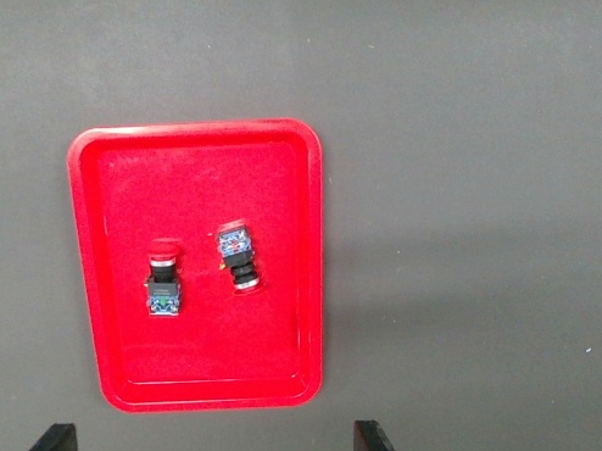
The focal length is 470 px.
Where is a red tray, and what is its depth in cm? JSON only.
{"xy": [150, 183], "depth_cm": 51.9}
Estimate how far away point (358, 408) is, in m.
0.606
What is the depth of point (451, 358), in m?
0.587
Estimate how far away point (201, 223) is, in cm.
53.3
